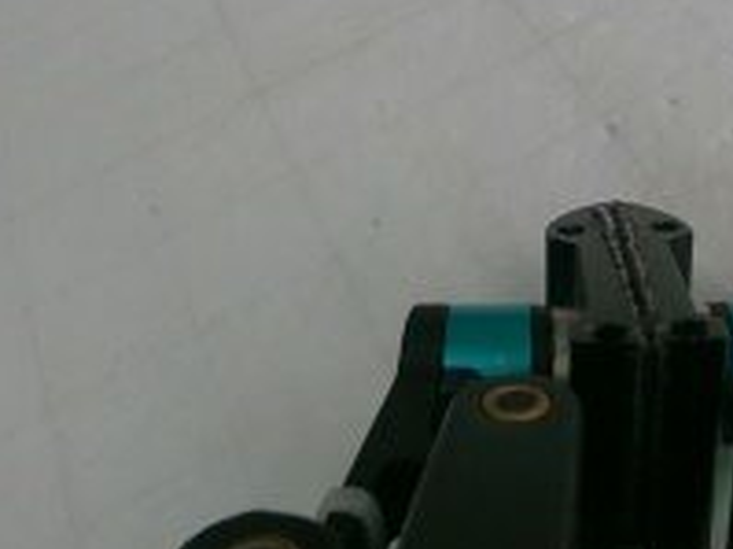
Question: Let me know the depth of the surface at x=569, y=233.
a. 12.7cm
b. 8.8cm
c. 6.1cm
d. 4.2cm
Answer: b

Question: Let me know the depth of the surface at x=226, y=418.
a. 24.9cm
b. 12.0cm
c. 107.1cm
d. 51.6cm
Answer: b

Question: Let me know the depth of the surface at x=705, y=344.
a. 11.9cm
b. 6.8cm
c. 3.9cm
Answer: b

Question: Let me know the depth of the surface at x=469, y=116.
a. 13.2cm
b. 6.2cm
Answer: a

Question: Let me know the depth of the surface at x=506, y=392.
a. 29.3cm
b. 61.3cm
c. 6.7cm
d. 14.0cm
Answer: c

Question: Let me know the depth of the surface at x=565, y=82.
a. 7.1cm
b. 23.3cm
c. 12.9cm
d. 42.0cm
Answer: c

